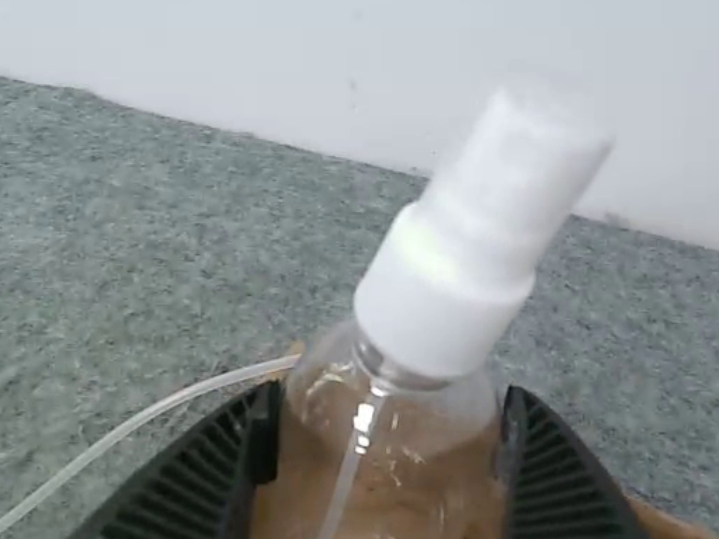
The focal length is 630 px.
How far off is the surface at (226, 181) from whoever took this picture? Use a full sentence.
The surface at (226, 181) appears at a camera distance of 0.329 m.
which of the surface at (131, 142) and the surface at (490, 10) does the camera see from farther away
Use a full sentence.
Between the surface at (490, 10) and the surface at (131, 142), the one that lies farther from the camera is the surface at (131, 142).
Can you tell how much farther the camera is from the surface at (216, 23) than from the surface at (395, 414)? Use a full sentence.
Depth-wise, the surface at (216, 23) exceeds the surface at (395, 414) by 0.209 m.
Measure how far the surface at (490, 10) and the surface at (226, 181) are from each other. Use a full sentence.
The distance of the surface at (490, 10) from the surface at (226, 181) is about 0.152 m.
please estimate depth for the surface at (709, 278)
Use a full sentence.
The surface at (709, 278) is at a depth of 0.301 m.
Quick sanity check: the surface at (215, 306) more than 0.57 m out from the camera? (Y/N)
N
